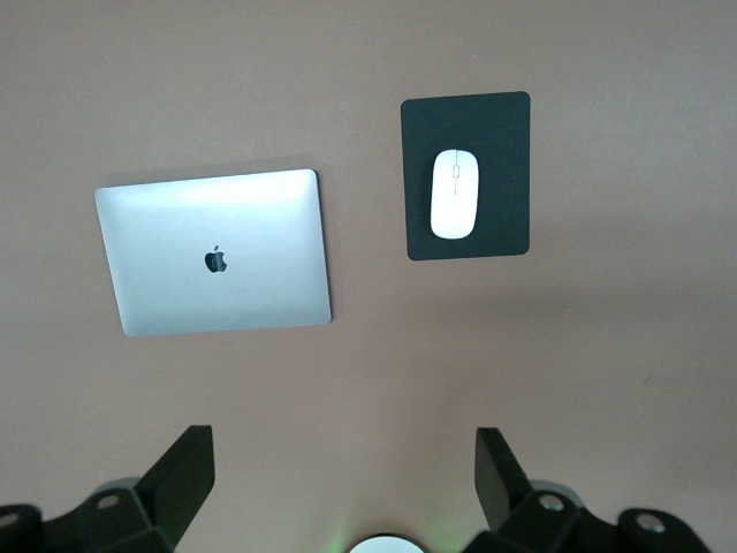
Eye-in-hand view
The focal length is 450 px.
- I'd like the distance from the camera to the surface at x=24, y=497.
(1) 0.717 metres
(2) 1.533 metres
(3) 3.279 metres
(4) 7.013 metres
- (1)
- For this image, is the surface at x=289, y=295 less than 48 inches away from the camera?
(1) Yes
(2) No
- (1)
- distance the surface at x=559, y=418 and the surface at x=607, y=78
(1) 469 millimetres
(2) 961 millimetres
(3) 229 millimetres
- (1)
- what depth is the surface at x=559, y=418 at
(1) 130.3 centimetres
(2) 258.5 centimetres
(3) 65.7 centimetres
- (3)
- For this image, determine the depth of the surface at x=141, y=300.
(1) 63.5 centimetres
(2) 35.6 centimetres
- (1)
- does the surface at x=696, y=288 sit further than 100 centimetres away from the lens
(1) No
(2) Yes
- (1)
